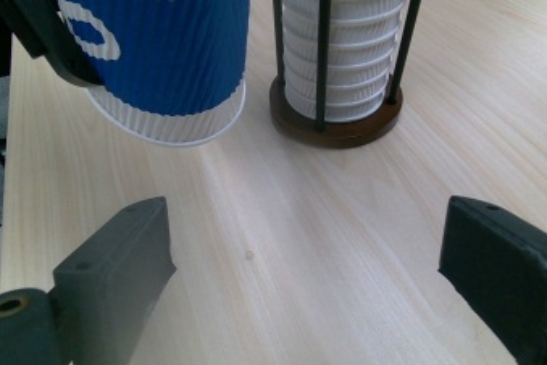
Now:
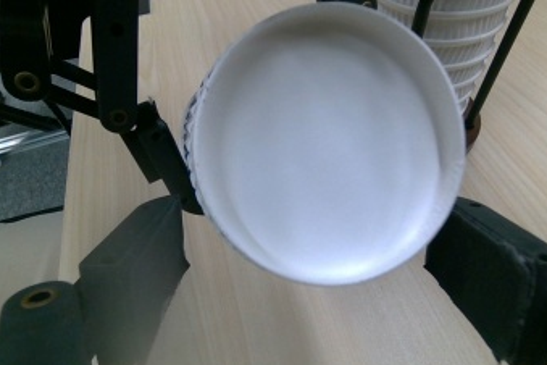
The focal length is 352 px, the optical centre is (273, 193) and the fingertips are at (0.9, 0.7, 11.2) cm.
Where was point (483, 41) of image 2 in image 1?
[387, 19]
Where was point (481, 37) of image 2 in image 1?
[384, 15]
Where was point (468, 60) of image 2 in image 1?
[377, 37]
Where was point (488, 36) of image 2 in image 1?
[392, 13]
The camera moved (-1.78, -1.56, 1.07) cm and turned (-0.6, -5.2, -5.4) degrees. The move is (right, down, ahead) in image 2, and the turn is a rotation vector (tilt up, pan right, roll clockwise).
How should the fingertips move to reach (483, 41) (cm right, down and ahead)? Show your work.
Same point in image 1: (387, 19)
Lens distortion: small
Without the rotation = (387, 19) rotated by (0.6, 5.2, 5.4) degrees = (441, 21)
Parallax in x = 441 - 483 = -42 px
Pixels from centre = 441 - 273 = 168 px
Depth = (focal length * move right - pixels from centre * move ahead) / parallax = (352 * (-1.78) - 168 * 1.07) / (-42) = (-626.56 - 179.76) / (-42) = -806.32 / (-42) = 19.2 cm
Right of the camera ≈ 11.6 cm
Down from the camera ≈ -8.4 cm
Offset = (right, down, depth) - fingertips = (11.6, -8.4, 19.2) - (0.9, 0.7, 11.2) = (10.7, -9.1, 8.0) cm
Between the fingers? no
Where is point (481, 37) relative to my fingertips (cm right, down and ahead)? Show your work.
Same point in image 1: (384, 15)
Lens distortion: small
Without the rotation = (384, 15) rotated by (0.6, 5.2, 5.4) degrees = (438, 17)
Parallax in x = 438 - 481 = -43 px
Pixels from centre = 438 - 273 = 165 px
Depth = (focal length * move right - pixels from centre * move ahead) / parallax = (352 * (-1.78) - 165 * 1.07) / (-43) = (-626.56 - 176.55) / (-43) = -803.11 / (-43) = 18.7 cm
Right of the camera ≈ 11.2 cm
Down from the camera ≈ -8.3 cm
Offset = (right, down, depth) - fingertips = (11.2, -8.3, 18.7) - (0.9, 0.7, 11.2) = (10.3, -9.0, 7.5) cm
Between the fingers? no
